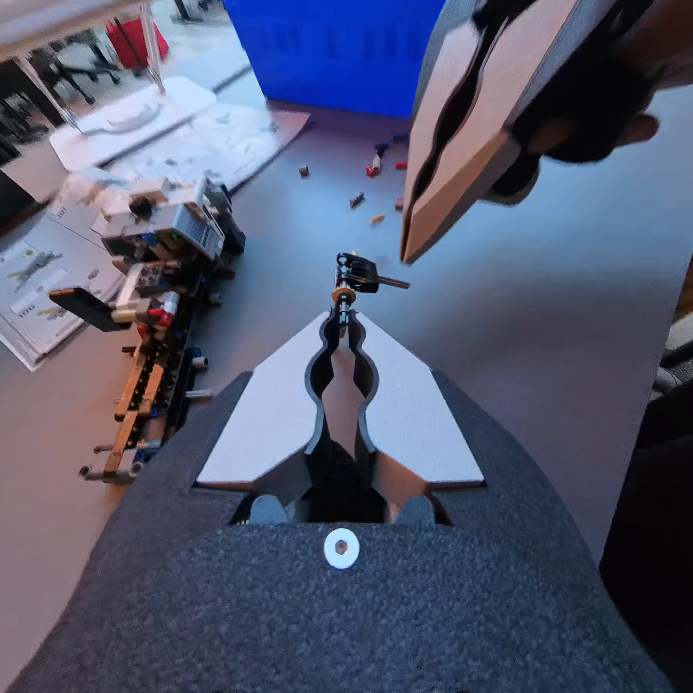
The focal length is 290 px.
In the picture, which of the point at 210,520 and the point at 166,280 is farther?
the point at 166,280

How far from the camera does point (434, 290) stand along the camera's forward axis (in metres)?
0.211

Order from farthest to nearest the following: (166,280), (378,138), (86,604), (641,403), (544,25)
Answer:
(378,138), (166,280), (641,403), (544,25), (86,604)

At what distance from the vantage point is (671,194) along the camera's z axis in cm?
22.1

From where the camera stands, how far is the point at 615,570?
5.06 inches

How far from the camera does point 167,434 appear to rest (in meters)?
0.179

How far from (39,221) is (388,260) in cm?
38.6

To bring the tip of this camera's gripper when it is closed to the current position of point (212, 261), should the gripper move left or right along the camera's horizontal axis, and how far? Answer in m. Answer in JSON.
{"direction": "left", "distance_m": 0.109}

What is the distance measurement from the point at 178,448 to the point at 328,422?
0.111 m

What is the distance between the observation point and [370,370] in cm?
9.9

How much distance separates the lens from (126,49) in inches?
103.92

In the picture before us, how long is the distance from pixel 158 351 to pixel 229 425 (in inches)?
6.17

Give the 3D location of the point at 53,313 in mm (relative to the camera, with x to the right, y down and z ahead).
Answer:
(-252, -28, 251)

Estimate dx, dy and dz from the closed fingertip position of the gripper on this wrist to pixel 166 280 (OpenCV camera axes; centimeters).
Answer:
(-12.0, -3.0, 4.2)

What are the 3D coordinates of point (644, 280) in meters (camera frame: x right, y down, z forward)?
(0.195, -0.043, 0.191)

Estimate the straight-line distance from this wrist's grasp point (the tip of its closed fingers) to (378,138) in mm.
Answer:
269

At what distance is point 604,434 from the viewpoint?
0.153m

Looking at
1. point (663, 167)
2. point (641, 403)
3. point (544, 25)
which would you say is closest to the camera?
point (544, 25)

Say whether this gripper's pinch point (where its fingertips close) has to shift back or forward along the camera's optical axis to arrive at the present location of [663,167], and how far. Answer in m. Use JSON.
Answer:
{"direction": "forward", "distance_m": 0.082}

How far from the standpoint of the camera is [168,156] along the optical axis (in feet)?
1.164

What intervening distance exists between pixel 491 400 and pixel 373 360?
0.104m

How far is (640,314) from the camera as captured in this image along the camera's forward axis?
0.592 feet

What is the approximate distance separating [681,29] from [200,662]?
0.211m

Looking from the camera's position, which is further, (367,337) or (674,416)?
(674,416)

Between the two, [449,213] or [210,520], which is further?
[449,213]

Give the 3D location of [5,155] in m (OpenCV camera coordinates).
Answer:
(-1.062, -0.596, 0.905)

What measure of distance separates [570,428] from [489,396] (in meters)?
0.042
